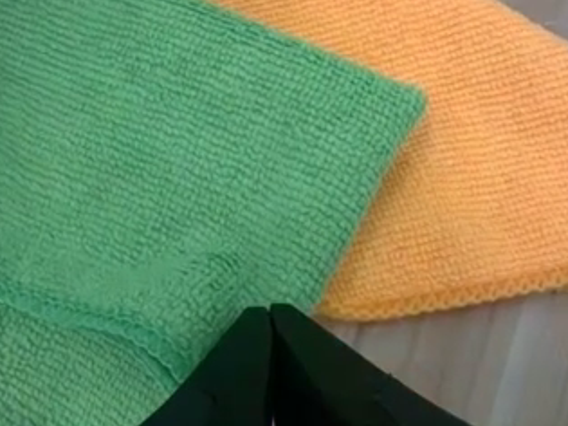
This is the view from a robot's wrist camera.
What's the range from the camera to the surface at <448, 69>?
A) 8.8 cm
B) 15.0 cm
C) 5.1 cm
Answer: B) 15.0 cm
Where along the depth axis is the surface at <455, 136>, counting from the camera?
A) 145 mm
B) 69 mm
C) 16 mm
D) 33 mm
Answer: A) 145 mm
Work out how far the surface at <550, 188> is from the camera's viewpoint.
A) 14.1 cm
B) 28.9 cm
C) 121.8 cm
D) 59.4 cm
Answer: A) 14.1 cm
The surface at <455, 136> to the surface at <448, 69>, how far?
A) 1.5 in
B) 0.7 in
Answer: B) 0.7 in
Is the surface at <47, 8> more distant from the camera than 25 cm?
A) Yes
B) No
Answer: B) No
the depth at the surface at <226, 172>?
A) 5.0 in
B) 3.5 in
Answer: A) 5.0 in
